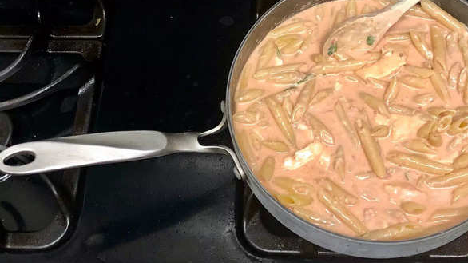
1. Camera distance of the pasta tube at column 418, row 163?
77.9 cm
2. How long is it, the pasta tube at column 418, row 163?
5.7 cm
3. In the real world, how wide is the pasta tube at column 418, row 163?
1.3 cm
